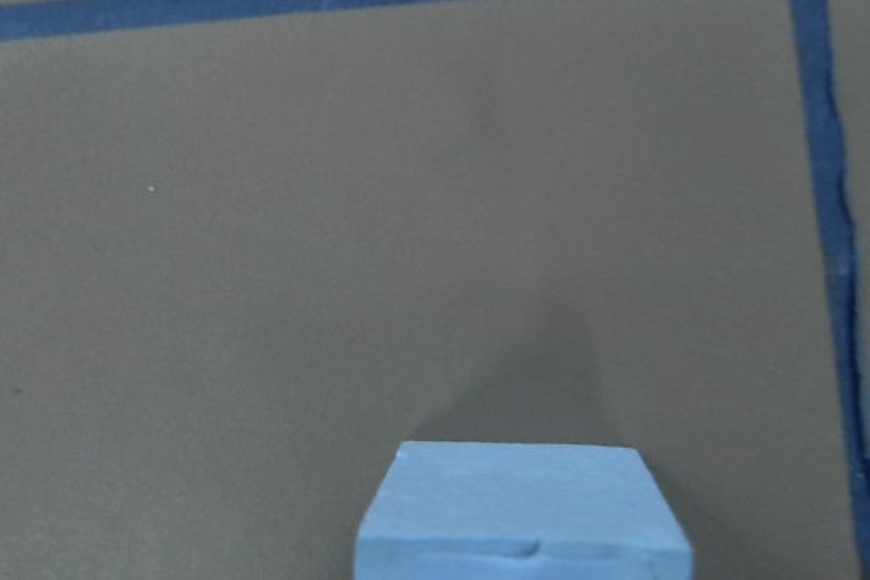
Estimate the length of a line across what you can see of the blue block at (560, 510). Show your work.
Actual size ≈ 5.8 cm
Edge pixels: (368, 510), (670, 510)
Size in pixels = 670 - 368 = 302 px
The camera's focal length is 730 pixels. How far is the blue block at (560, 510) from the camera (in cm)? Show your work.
Distance = focal length × actual size / size in pixels = 730 × 5.8 / 302 = 14.0 cm
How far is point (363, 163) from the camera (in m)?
0.18
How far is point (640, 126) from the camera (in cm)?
18.2
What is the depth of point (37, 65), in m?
0.19
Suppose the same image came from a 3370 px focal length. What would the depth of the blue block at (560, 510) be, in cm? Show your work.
Distance = focal length × actual size / size in pixels = 3370 × 5.8 / 302 = 64.7 cm
